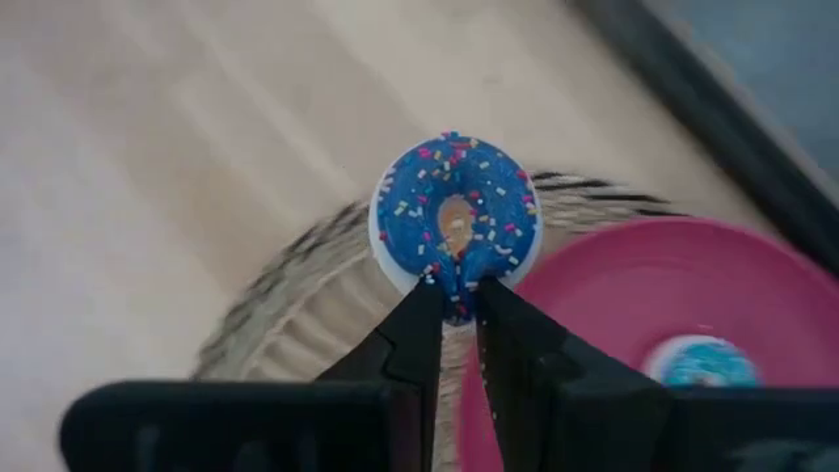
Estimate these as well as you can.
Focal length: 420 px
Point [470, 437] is 0.029 metres above the work surface.
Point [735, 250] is 0.027 metres above the work surface.
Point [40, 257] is 0.000 metres above the work surface.
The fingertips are 0.120 metres off the work surface.
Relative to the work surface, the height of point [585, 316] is 0.016 metres.
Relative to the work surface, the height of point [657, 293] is 0.018 metres.
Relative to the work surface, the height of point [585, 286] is 0.018 metres.
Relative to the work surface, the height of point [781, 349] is 0.023 metres.
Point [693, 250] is 0.024 metres above the work surface.
